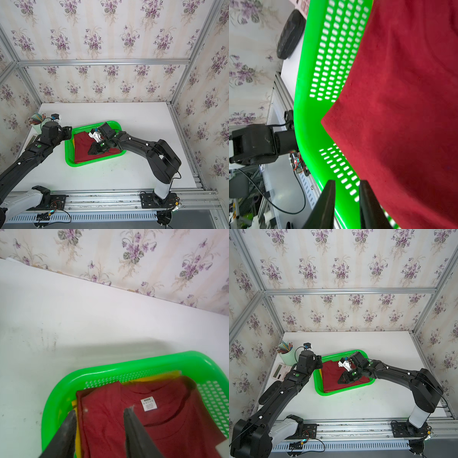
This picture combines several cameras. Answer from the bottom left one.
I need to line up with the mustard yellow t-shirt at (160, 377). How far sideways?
13 cm to the right
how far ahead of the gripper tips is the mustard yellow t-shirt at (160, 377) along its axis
17 cm
